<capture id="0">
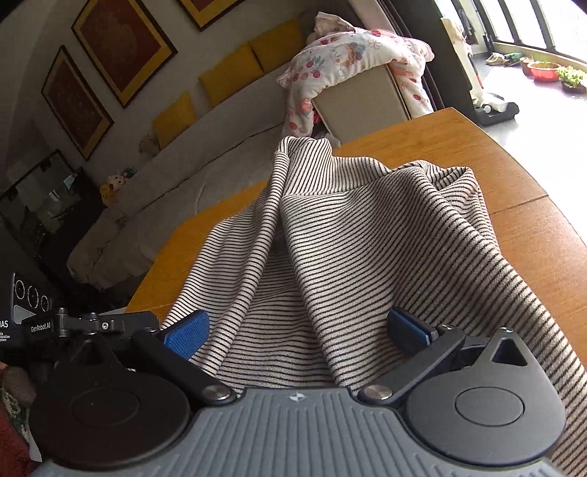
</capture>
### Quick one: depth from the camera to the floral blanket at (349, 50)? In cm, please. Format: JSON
{"answer_cm": 55.8}

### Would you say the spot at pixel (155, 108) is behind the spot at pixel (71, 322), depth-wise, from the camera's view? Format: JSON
{"answer": true}

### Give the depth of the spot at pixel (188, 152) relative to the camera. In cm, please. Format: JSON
{"answer_cm": 160.7}

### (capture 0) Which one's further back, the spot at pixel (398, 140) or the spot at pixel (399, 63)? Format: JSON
{"answer": "spot at pixel (399, 63)"}

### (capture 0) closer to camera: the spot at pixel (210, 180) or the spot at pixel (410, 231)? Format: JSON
{"answer": "spot at pixel (410, 231)"}

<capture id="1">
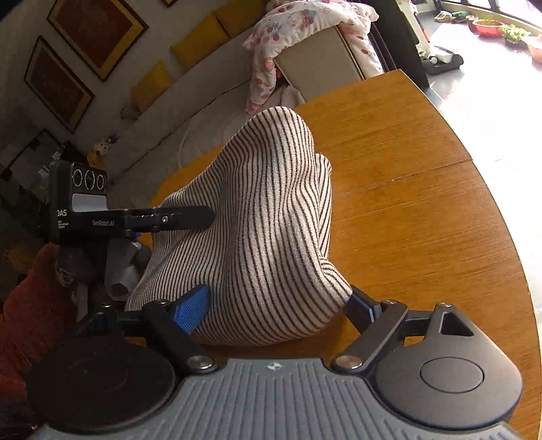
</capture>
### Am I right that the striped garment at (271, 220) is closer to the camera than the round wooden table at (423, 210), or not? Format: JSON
{"answer": true}

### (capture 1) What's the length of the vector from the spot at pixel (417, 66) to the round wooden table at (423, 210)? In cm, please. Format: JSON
{"answer_cm": 137.5}

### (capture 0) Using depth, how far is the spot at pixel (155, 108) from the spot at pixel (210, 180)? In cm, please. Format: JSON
{"answer_cm": 110.9}

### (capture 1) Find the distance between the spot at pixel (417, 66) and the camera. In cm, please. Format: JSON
{"answer_cm": 99.6}

